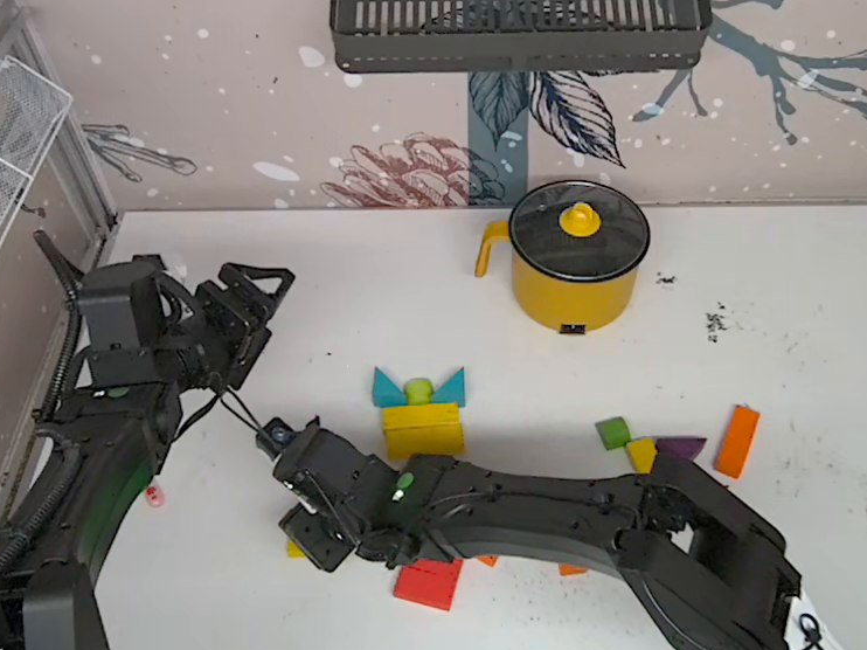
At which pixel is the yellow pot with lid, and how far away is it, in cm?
(580, 246), 110.1 cm
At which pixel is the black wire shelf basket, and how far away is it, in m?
(460, 7), 1.075 m
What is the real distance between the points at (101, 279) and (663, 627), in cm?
50.1
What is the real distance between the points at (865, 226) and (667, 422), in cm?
46.6
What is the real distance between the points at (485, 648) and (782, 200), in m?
0.78
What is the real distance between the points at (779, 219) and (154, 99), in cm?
88.5
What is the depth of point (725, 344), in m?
1.08
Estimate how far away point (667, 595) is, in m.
0.53
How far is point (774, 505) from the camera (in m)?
0.96
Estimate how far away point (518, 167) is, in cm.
122.5
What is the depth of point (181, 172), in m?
1.23
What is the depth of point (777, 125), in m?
1.17
